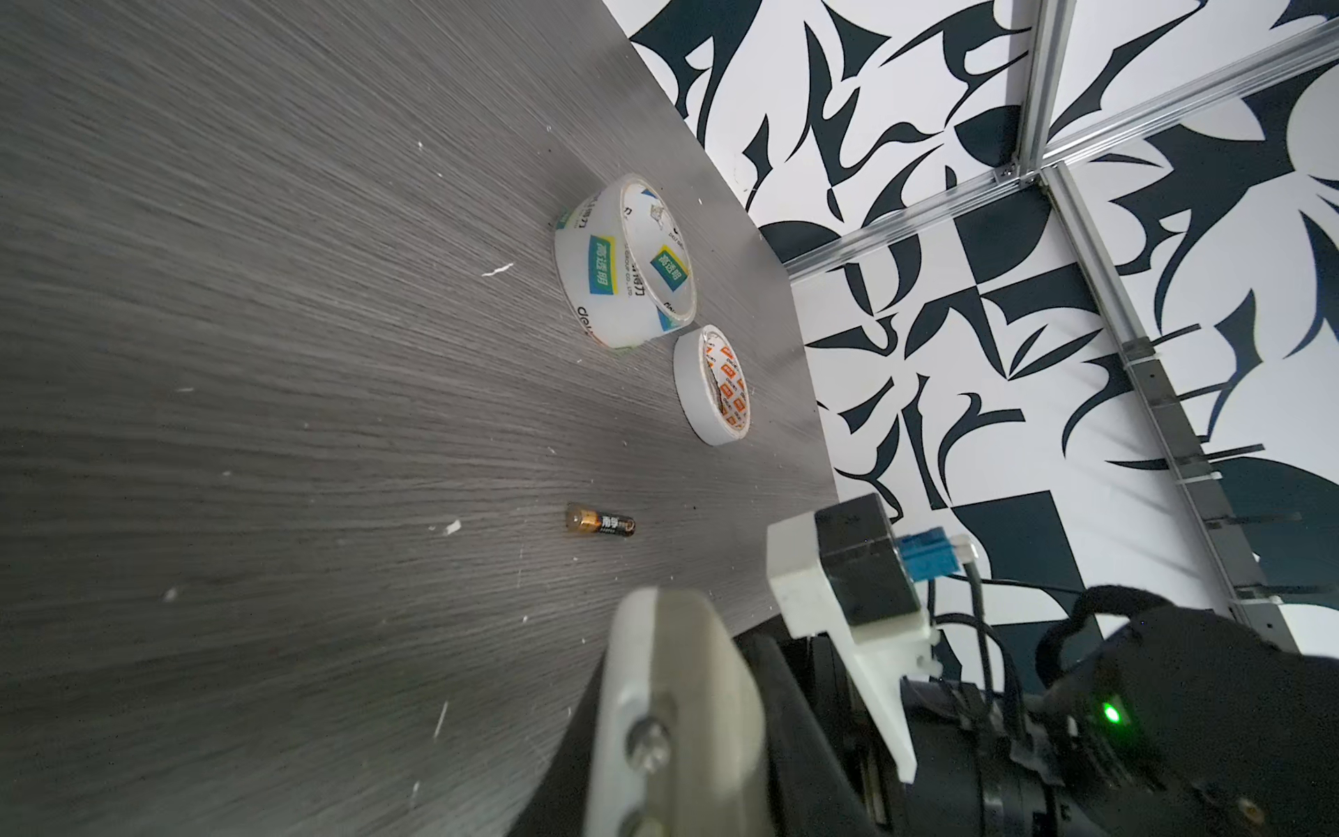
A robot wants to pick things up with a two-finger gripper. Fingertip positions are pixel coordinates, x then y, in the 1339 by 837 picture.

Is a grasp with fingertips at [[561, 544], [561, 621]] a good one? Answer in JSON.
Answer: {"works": false, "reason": "misses"}

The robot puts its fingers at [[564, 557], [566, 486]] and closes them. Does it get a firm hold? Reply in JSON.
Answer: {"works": false, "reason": "slips"}

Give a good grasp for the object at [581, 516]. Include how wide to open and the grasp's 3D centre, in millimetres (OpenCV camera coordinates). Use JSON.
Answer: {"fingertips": [[596, 492], [598, 558]], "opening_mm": 31, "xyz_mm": [-46, 60, 240]}

